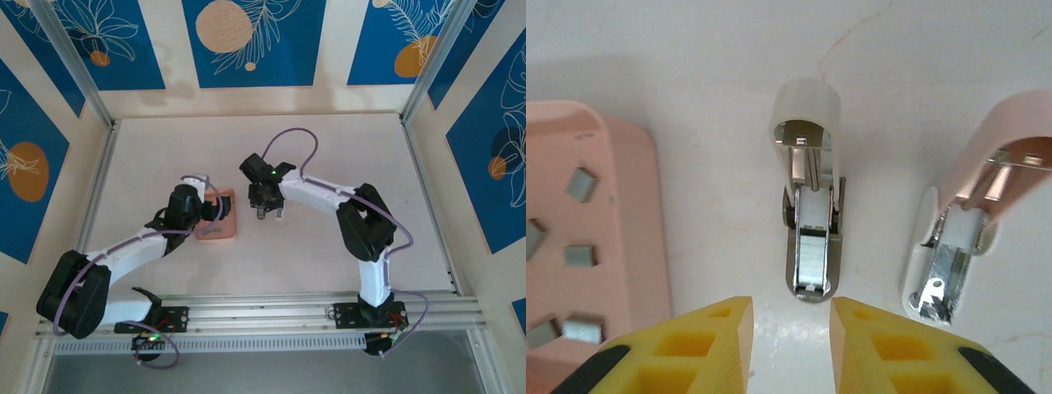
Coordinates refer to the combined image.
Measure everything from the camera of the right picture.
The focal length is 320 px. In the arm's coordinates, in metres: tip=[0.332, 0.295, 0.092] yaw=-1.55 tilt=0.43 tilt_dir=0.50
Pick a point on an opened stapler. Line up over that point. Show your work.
Opened stapler: at (811, 247)
Where the gripper would land: (817, 257)
Gap right in the picture ≈ -0.003 m
Gap up in the picture ≈ 0.005 m
Picture right, in the arm's axes = (cos(yaw), sin(yaw)) = (cos(-1.55), sin(-1.55)) = (0.021, -1.000)
Picture up, in the arm's axes = (-sin(yaw), cos(yaw)) = (1.000, 0.021)
Move = gap right × picture right + gap up × picture up = -0.003 × (0.021, -1.000) + 0.005 × (1.000, 0.021) = (0.005, 0.003) m
New position = tip + move = (0.332, 0.295) + (0.005, 0.003) = (0.337, 0.298) m
Distance to move = √(0.005² + 0.003²) = 0.006 m
Already lined up (within 0.02 m)? 0.006 < 0.02, so yes
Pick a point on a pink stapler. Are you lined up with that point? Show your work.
Pink stapler: at (1011, 139)
Where the gripper would land: (817, 257)
Gap right in the picture ≈ 0.058 m
Gap up in the picture ≈ 0.050 m
Picture right, in the arm's axes = (cos(yaw), sin(yaw)) = (cos(-1.55), sin(-1.55)) = (0.021, -1.000)
Picture up, in the arm's axes = (-sin(yaw), cos(yaw)) = (1.000, 0.021)
Move = gap right × picture right + gap up × picture up = 0.058 × (0.021, -1.000) + 0.050 × (1.000, 0.021) = (0.051, -0.057) m
New position = tip + move = (0.332, 0.295) + (0.051, -0.057) = (0.383, 0.238) m
Distance to move = √(0.051² + (-0.057)²) = 0.076 m
Lined up (within 0.02 m)? 0.076 ≥ 0.02, so no
